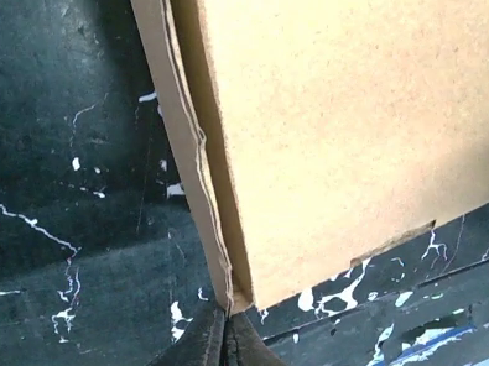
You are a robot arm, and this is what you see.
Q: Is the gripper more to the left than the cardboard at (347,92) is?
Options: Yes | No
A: Yes
